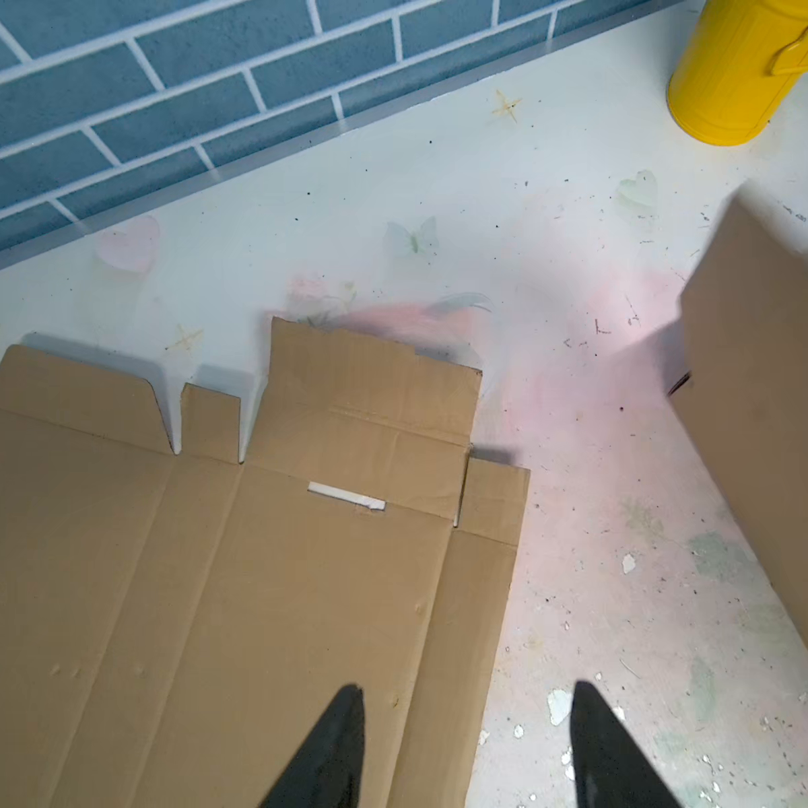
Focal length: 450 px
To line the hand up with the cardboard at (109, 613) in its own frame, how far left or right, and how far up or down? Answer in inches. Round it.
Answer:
9 in to the left, then 6 in down
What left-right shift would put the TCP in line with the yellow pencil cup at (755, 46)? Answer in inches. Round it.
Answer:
8 in to the right
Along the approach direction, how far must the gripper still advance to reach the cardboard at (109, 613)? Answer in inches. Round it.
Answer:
7 in
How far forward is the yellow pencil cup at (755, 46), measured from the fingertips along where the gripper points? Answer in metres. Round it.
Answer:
0.34 m
